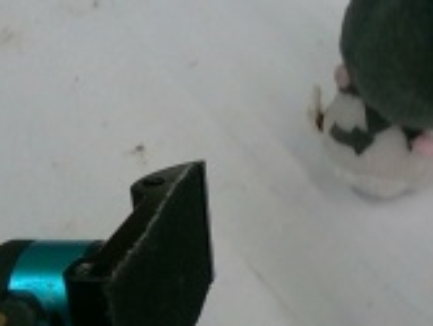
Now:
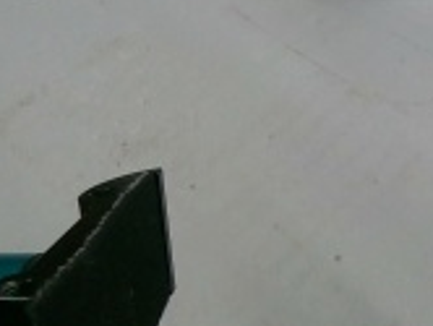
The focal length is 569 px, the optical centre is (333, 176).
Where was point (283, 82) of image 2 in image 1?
[240, 319]
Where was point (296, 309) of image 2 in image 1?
out of view
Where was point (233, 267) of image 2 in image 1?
out of view
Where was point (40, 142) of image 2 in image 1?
out of view
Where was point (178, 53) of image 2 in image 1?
hidden
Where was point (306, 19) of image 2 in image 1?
[272, 227]
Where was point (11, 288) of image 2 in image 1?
on the gripper
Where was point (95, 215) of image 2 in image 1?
on the gripper
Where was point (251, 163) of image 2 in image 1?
out of view
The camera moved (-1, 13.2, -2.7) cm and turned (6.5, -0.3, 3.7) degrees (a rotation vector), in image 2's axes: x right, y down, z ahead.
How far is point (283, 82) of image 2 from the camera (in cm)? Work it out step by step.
In image 1: (240, 319)
Lens distortion: small
Without the rotation = (240, 319) rotated by (-6.5, 0.3, -3.7) degrees = (252, 396)
Disparity in y = 396 - 82 = 314 px
Pixels from centre = 396 - 176 = 220 px
Depth = (focal length * move down - pixels from centre * move ahead) / disparity = (569 * 13.2 - 220 * (-2.7)) / 314 = (7510.8 - (-594)) / 314 = 8104.8 / 314 = 25.8 cm
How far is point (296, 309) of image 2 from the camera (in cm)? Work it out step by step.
In image 1: out of view, so can't triangulate
Depth by eye ~ 19.2 cm
